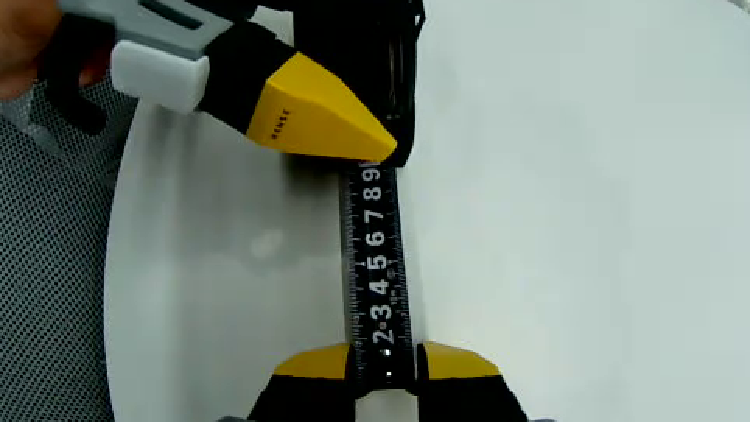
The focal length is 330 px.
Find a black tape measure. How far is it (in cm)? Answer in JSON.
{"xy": [377, 309], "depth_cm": 11.5}
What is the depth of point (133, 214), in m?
0.155
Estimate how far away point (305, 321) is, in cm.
13.4
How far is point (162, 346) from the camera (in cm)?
12.8
